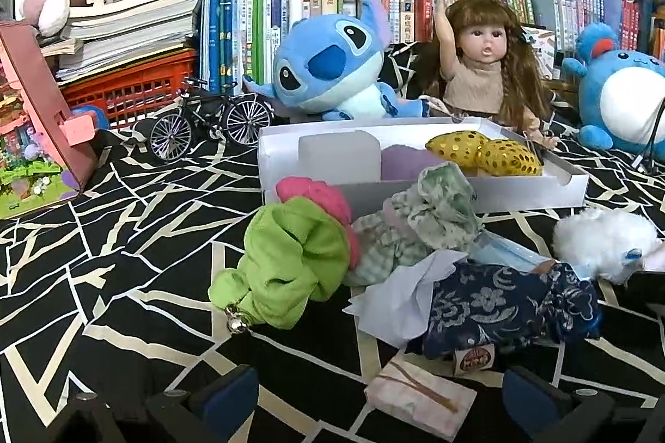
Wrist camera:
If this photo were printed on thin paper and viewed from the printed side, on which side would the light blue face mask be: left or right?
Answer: right
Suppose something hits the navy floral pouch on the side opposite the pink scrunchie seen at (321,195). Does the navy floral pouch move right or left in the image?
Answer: left
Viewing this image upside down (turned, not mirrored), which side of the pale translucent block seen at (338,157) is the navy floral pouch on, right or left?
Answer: left
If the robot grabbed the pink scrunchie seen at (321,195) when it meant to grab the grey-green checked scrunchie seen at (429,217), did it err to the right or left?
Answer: left
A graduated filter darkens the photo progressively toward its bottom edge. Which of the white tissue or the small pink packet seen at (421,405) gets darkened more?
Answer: the small pink packet
